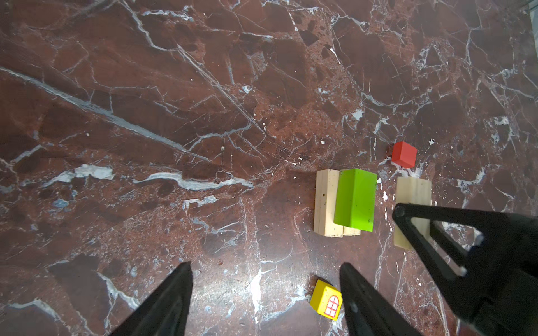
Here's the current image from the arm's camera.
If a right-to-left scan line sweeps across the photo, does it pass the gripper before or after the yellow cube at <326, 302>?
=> after
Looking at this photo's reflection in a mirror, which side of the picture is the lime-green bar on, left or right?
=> left
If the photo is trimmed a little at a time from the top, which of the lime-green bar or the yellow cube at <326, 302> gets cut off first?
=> the lime-green bar
